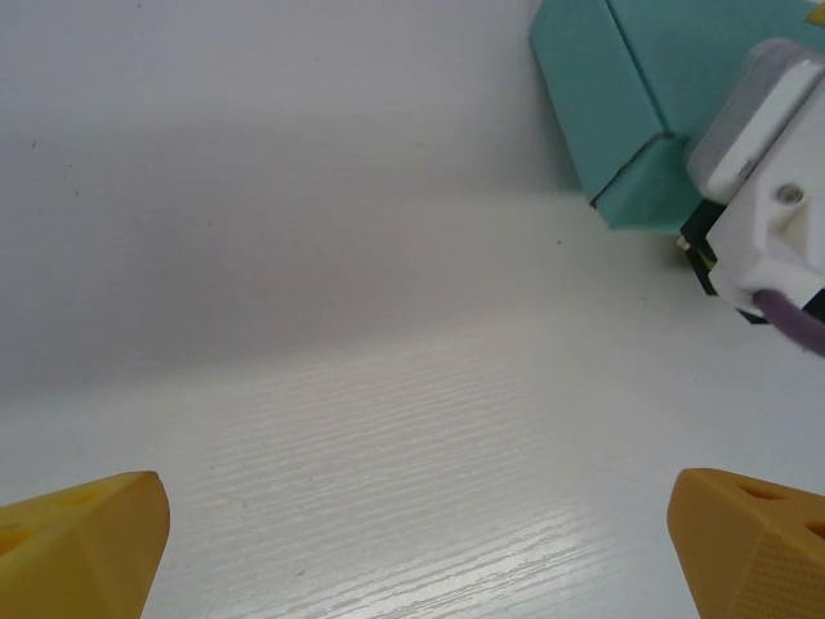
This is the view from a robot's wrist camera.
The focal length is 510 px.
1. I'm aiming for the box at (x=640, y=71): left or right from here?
Right.
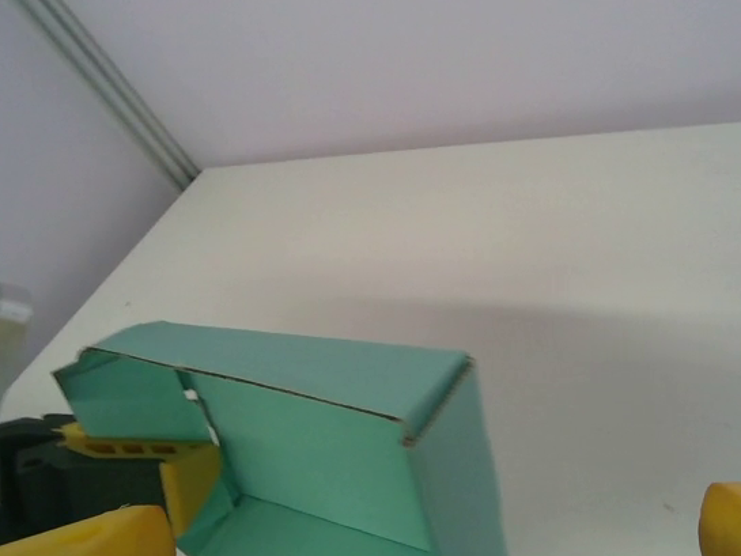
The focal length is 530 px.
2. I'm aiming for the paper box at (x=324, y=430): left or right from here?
Left.
